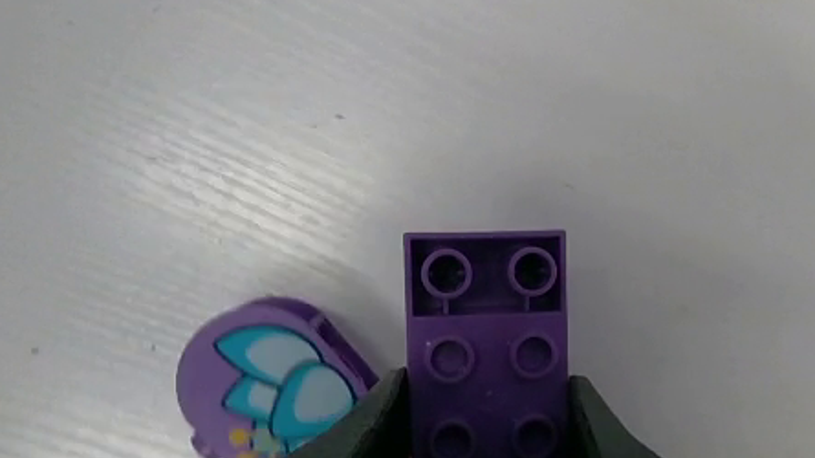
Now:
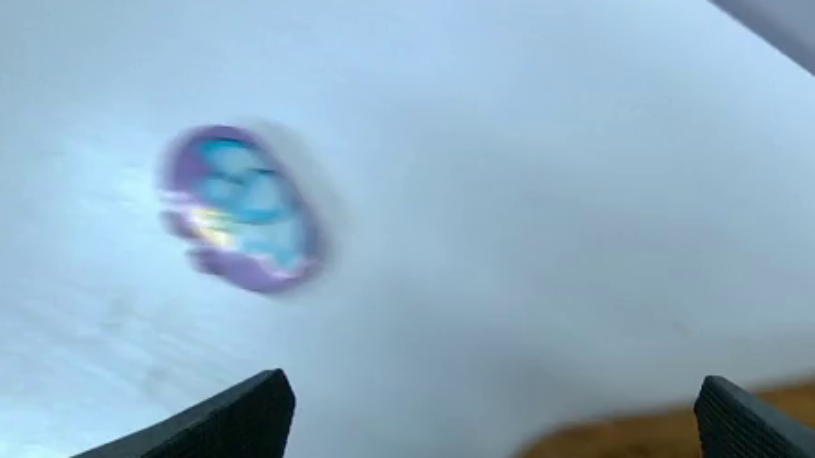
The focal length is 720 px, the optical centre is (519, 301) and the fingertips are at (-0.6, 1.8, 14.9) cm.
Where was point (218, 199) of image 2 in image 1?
[256, 411]
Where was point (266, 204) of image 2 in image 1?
[322, 408]
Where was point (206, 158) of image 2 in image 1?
[234, 358]
